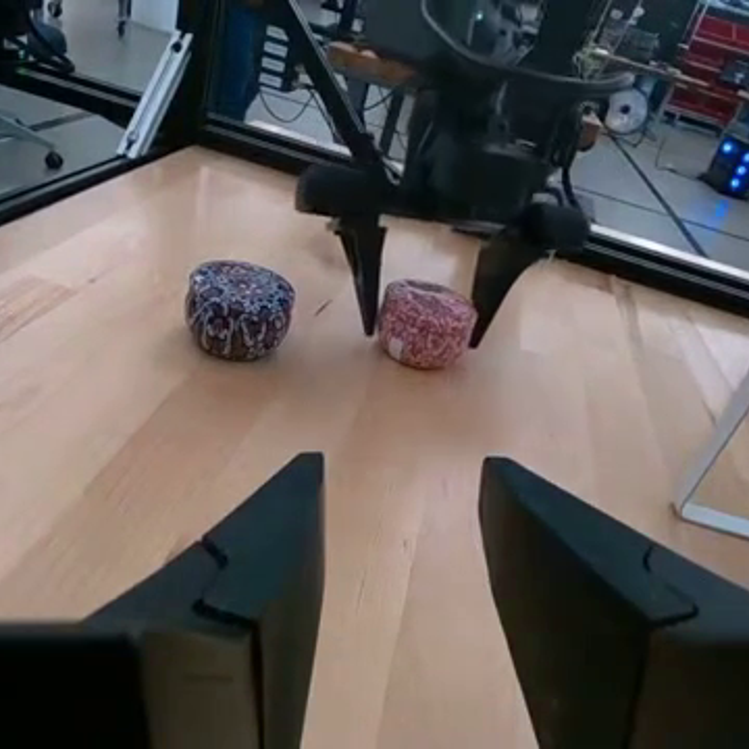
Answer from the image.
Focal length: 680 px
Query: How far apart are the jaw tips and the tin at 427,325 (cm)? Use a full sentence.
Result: The tin at 427,325 is located 31.6 centimetres from the end effector's fingertips.
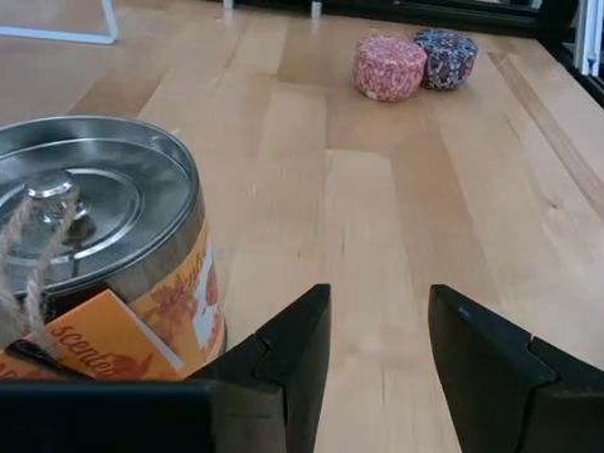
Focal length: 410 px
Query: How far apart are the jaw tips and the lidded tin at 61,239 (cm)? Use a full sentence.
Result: The lidded tin at 61,239 is located 8.0 centimetres from the end effector's fingertips.
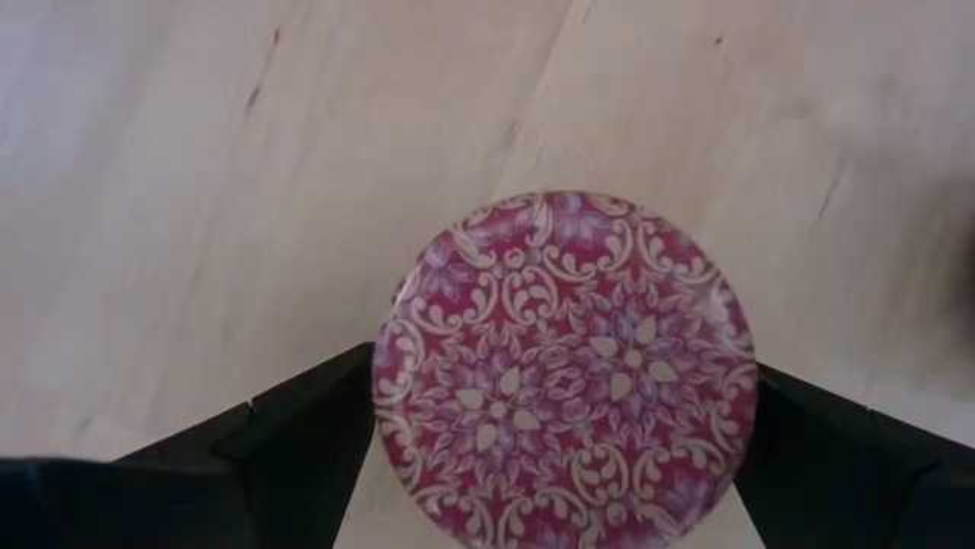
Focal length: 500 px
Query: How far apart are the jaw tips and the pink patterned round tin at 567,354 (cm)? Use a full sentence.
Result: The pink patterned round tin at 567,354 is located 3.4 centimetres from the end effector's fingertips.
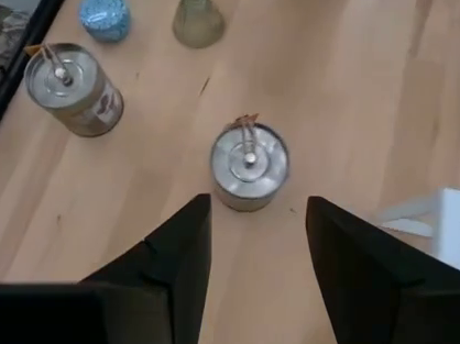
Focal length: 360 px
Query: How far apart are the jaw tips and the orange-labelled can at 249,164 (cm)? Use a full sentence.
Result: The orange-labelled can at 249,164 is located 22.1 centimetres from the end effector's fingertips.
